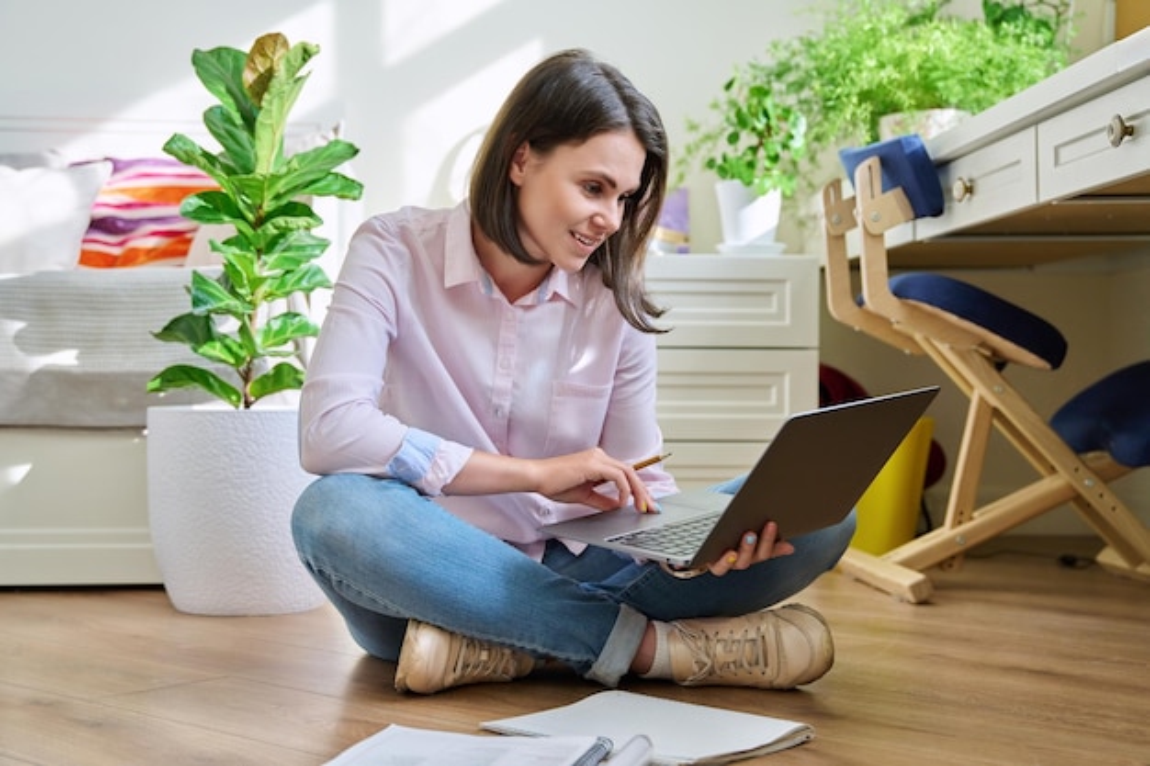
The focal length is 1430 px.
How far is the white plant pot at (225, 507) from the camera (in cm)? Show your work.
Opposite edges: (222, 402), (222, 616)
True span ≈ 33.5 cm
Span in the image = 616 − 402 = 214 px
Distance = focal length × true span ÷ span in the image = 1430 × 33.5 ÷ 214 = 223.9 cm
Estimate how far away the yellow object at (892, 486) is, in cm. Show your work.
Opposite edges: (918, 420), (899, 546)
True span ≈ 26.0 cm
Span in the image = √((918 − 899)² + (546 − 420)²) = 127 px
Distance = focal length × true span ÷ span in the image = 1430 × 26.0 ÷ 127 = 292.8 cm
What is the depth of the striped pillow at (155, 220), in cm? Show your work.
Opposite edges: (80, 265), (213, 182)
True span ≈ 33.4 cm
Span in the image = √((213 − 80)² + (265 − 182)²) = 157 px
Distance = focal length × true span ÷ span in the image = 1430 × 33.4 ÷ 157 = 304.2 cm
